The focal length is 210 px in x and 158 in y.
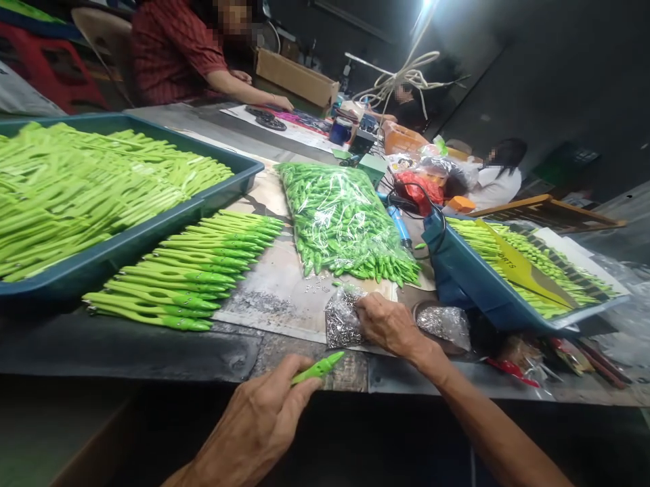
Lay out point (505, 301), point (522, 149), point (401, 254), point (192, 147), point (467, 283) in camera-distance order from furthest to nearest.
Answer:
point (522, 149) → point (192, 147) → point (401, 254) → point (467, 283) → point (505, 301)

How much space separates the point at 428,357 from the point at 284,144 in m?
0.93

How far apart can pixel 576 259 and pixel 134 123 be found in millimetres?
1059

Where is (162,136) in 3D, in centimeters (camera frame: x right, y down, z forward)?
(-32.9, -29.4, 49.5)

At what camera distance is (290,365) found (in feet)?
0.64

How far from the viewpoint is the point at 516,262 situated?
351mm

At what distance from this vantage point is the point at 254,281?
13.49 inches

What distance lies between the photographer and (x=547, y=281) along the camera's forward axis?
0.31 m

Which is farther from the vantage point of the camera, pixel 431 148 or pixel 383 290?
pixel 431 148

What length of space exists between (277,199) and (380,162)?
1.424ft

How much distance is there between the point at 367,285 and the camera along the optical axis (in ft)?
1.29

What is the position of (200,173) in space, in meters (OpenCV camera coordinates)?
(-0.223, -0.171, 0.429)

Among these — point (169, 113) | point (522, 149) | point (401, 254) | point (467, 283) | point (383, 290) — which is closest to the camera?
point (467, 283)

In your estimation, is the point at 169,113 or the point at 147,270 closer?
the point at 147,270

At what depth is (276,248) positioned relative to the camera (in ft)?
1.34

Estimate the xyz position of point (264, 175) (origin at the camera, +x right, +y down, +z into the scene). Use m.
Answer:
(-0.154, -0.239, 0.591)

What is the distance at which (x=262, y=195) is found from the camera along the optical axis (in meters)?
0.53

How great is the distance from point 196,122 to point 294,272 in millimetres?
745

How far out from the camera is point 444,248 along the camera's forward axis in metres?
0.36

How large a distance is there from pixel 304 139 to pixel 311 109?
58.9cm

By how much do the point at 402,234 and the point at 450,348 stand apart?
0.32 meters

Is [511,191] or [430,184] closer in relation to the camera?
[430,184]

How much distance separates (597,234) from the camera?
3.040 feet
